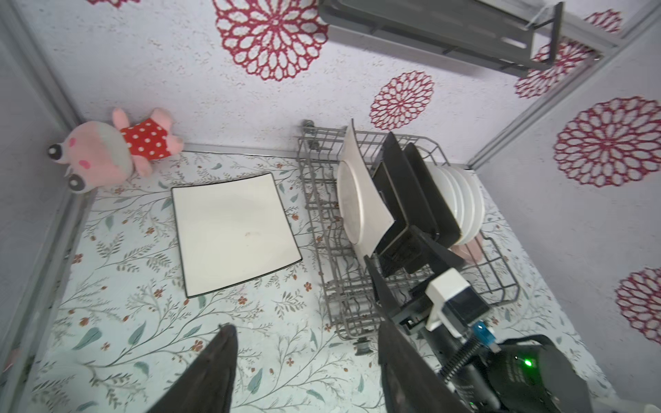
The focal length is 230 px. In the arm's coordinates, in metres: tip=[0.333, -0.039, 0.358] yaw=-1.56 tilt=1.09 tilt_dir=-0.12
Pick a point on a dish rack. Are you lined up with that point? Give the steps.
Dish rack: at (354, 316)
Spot straight below the gripper: (251, 368)
Error right in the picture ≈ 0.189 m
Error up in the picture ≈ 0.081 m
Picture right, in the arm's axes = (cos(yaw), sin(yaw)) = (cos(-1.56), sin(-1.56)) = (0.011, -1.000)
Picture up, in the arm's axes = (-sin(yaw), cos(yaw)) = (1.000, 0.011)
Move = error right · picture right + error up · picture up = 0.189 · (0.011, -1.000) + 0.081 · (1.000, 0.011) = (0.083, -0.188) m
New position = tip + move = (0.333, -0.039) + (0.083, -0.188) = (0.416, -0.227) m
Length of the move = √(0.083² + (-0.188)²) = 0.206 m
Lined up (within 0.02 m)? 0.206 ≥ 0.02, so no
